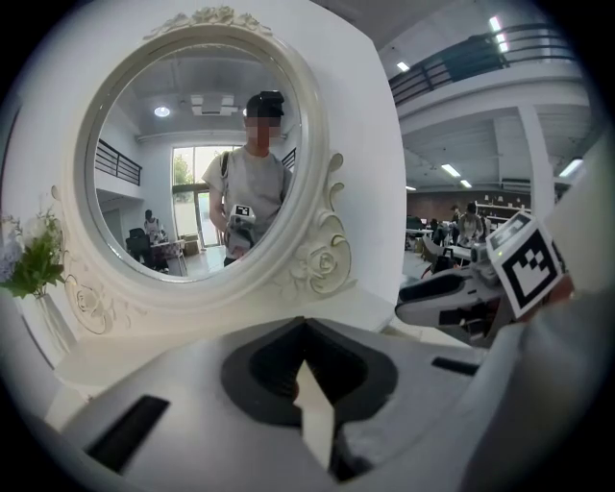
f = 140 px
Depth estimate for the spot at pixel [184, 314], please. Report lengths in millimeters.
203
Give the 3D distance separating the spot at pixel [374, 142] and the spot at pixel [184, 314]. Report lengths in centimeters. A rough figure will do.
61
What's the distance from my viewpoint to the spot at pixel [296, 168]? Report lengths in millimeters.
257
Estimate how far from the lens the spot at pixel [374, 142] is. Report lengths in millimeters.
342
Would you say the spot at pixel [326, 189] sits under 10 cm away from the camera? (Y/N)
N
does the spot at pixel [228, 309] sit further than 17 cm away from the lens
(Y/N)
Y
